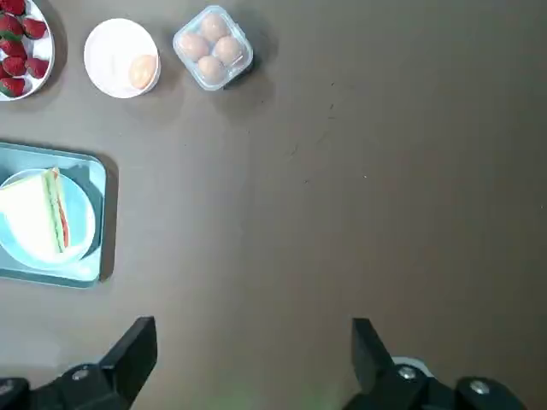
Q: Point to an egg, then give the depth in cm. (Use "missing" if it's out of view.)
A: (142, 71), 53 cm
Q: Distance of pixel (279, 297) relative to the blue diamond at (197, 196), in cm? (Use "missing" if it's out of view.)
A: missing
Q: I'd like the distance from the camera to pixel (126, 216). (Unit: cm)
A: The z-distance from the camera to pixel (126, 216) is 61 cm.
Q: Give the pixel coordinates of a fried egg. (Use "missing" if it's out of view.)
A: missing
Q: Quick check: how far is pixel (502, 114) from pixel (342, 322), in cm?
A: distance from pixel (502, 114) to pixel (342, 322) is roughly 47 cm
